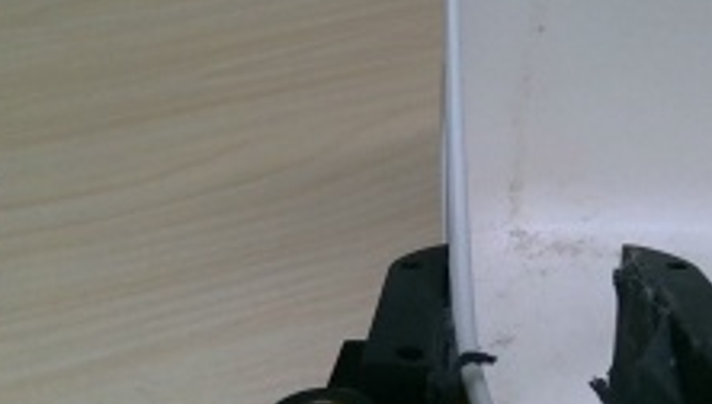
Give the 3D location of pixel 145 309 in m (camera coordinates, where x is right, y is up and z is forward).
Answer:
(-0.072, -0.038, 0.258)

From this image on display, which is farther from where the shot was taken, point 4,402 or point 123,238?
point 123,238

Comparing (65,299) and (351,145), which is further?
(351,145)

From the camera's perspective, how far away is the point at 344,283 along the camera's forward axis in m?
0.26

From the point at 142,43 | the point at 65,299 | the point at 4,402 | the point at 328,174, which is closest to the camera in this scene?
the point at 4,402

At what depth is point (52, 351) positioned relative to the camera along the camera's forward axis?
24.9 centimetres

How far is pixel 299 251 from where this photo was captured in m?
0.27

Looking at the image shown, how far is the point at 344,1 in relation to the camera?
1.233 feet

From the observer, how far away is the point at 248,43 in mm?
355

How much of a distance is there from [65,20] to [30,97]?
2.17 inches

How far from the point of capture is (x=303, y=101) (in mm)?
326

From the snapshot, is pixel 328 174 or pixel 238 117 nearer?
pixel 328 174

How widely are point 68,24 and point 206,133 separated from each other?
10.5 centimetres

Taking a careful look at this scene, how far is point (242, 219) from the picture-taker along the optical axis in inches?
11.12

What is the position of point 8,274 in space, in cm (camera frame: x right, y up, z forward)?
(-12.2, -2.7, 27.2)

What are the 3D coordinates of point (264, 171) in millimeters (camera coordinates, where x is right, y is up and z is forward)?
(-36, 12, 299)

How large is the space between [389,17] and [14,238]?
0.646ft

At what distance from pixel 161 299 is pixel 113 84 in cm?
12.2

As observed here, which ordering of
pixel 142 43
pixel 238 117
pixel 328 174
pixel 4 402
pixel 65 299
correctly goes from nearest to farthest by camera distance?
pixel 4 402 → pixel 65 299 → pixel 328 174 → pixel 238 117 → pixel 142 43

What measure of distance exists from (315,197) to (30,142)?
0.396 feet

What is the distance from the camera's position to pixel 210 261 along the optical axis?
0.27 m

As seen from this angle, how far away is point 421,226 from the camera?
0.28 metres

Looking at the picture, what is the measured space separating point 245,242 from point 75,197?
7.1cm
